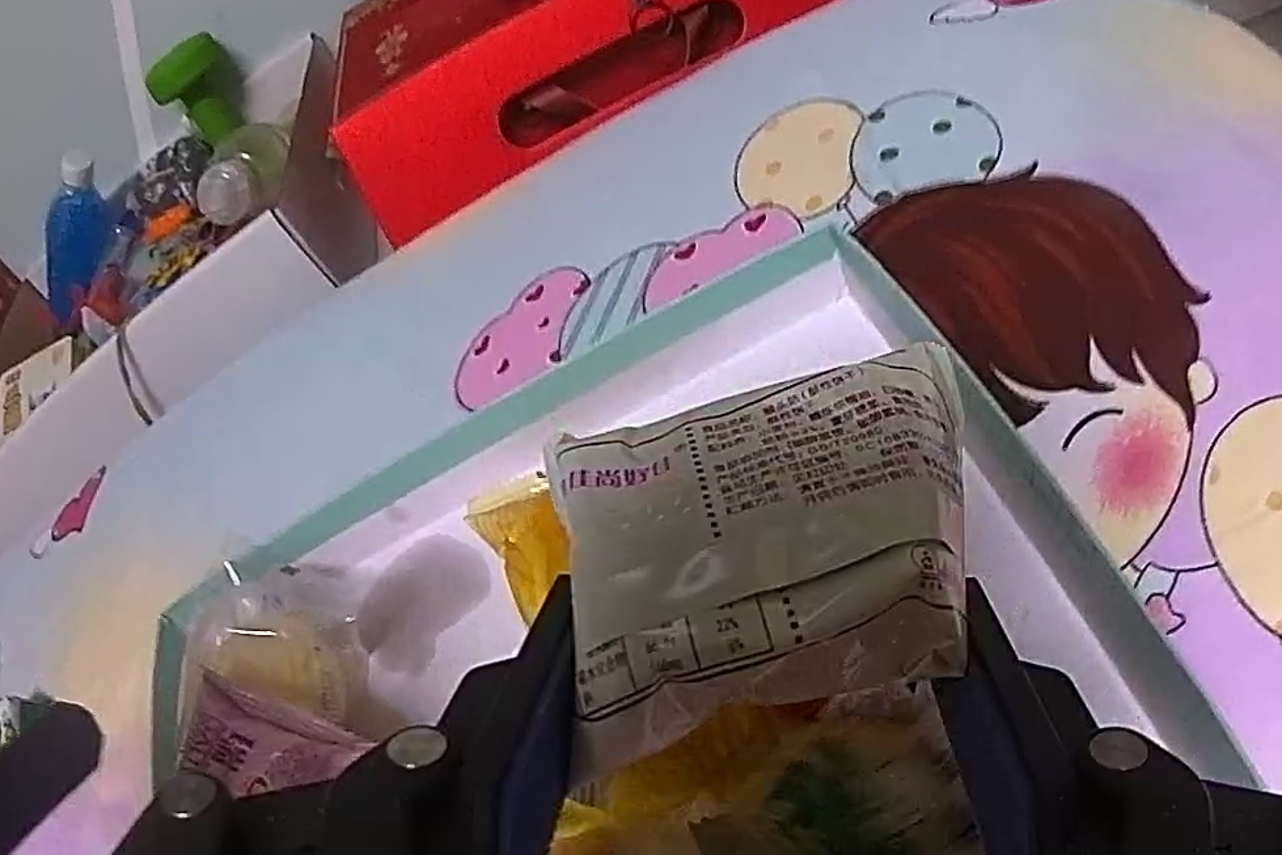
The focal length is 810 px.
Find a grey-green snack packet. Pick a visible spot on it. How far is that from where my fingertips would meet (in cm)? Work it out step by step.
Where the fingertips would meet: at (763, 605), depth ≈ 12.9 cm
Grey-green snack packet: at (764, 521), depth ≈ 10.7 cm
Ahead = object depth - fingertip depth = 10.7 - 12.9 = -2.2 cm
Right of the fingertips ≈ 0.0 cm
Down from the fingertips ≈ -1.8 cm
Straight-line distance = sqrt(ahead^2 + right^2 + down^2) = sqrt((-2.2)^2 + 0.0^2 + (-1.8)^2) = 2.8 cm
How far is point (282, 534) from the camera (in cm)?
24.4
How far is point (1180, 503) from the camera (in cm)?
18.1
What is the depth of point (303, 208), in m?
0.41
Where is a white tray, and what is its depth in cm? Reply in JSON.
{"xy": [744, 299], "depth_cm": 25.1}
